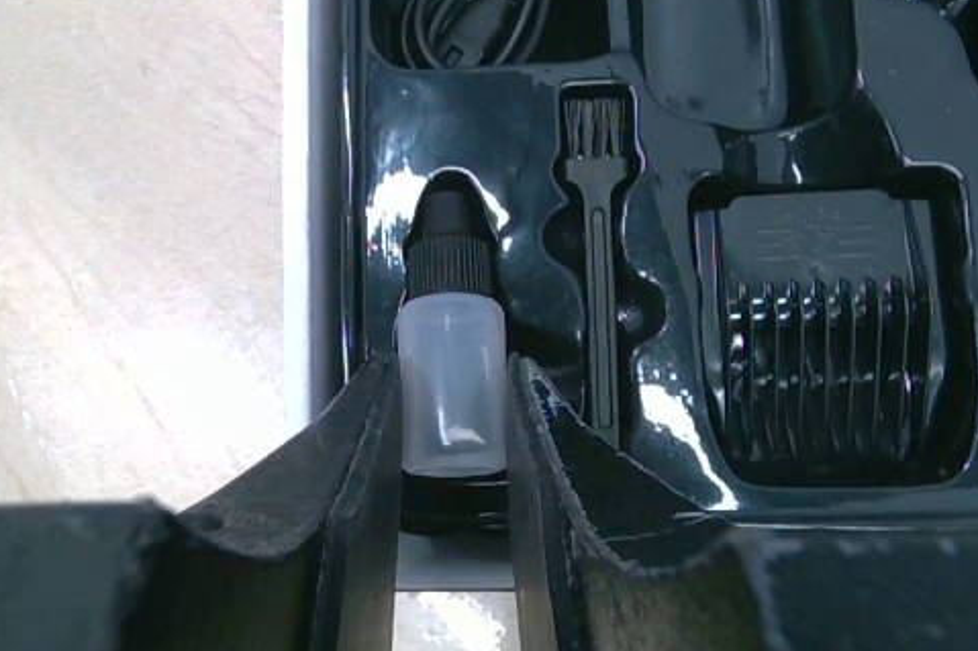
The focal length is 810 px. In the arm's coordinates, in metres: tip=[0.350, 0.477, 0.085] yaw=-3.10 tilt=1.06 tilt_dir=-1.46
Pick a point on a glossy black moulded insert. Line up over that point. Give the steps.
Glossy black moulded insert: pixel (650, 288)
Spot straight below the gripper: (457, 375)
Offset right in the image: about 0.037 m
Offset up in the image: about 0.017 m
Image right, in the arm's axes = (cos(yaw), sin(yaw)) = (cos(-3.10), sin(-3.10)) = (-0.999, -0.042)
Image up, in the arm's axes = (-sin(yaw), cos(yaw)) = (0.042, -0.999)
Move = offset right * image right + offset up * image up = 0.037 * (-0.999, -0.042) + 0.017 * (0.042, -0.999) = (-0.036, -0.019) m
Target = tip + move = (0.350, 0.477) + (-0.036, -0.019) = (0.314, 0.458) m
Length of the move = sqrt((-0.036)^2 + (-0.019)^2) = 0.041 m
Lined up to begin with (within 0.02 m)? 0.041 >= 0.02, so no
